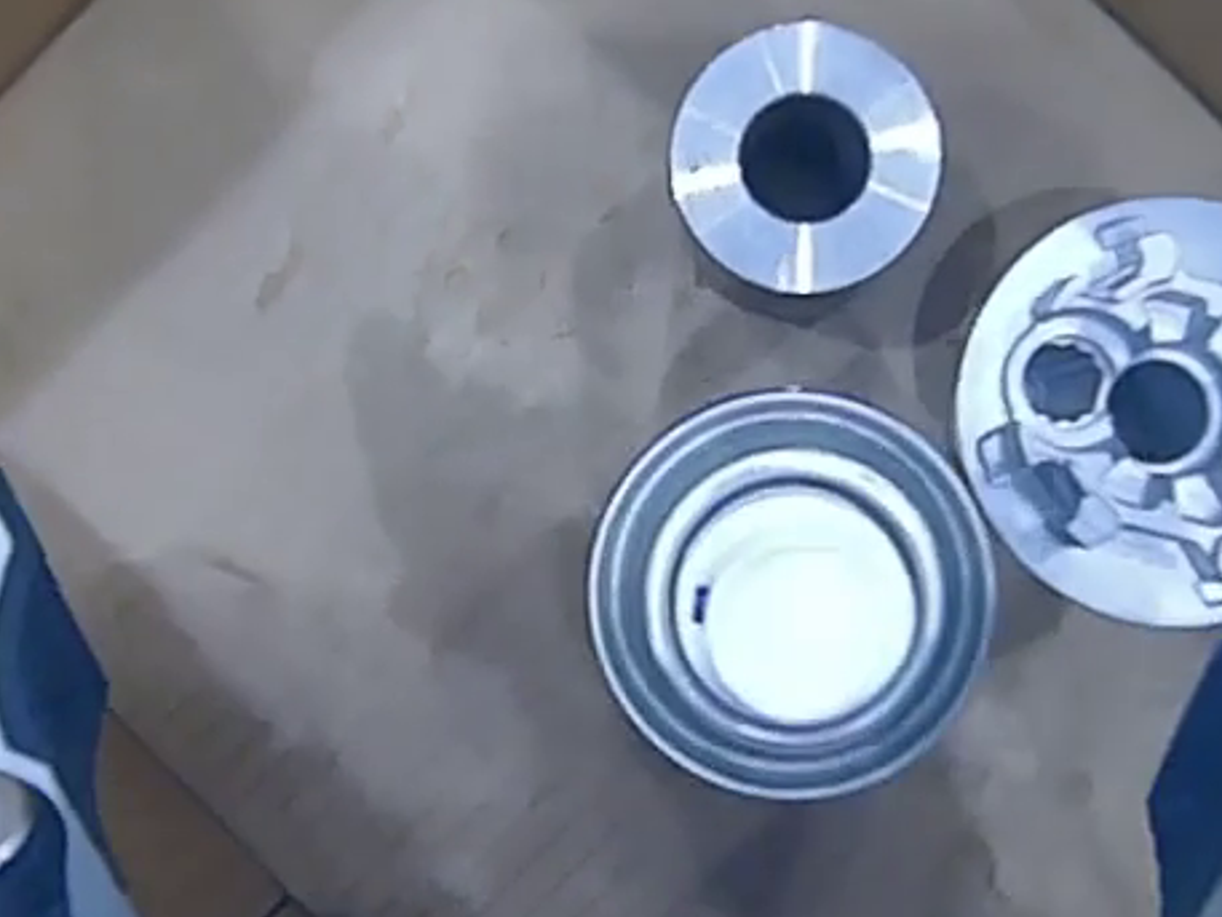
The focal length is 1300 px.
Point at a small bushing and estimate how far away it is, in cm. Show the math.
Pixel: (806, 156)
Opposite edges: (709, 254), (902, 61)
Size in the image = √((902 − 709)² + (254 − 61)²) = 273 px
True size ≈ 3.9 cm
Depth = focal length × true size / size in the image = 1300 × 3.9 / 273 = 18.6 cm
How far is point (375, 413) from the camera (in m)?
0.236
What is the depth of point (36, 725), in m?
0.088
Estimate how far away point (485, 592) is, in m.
0.235
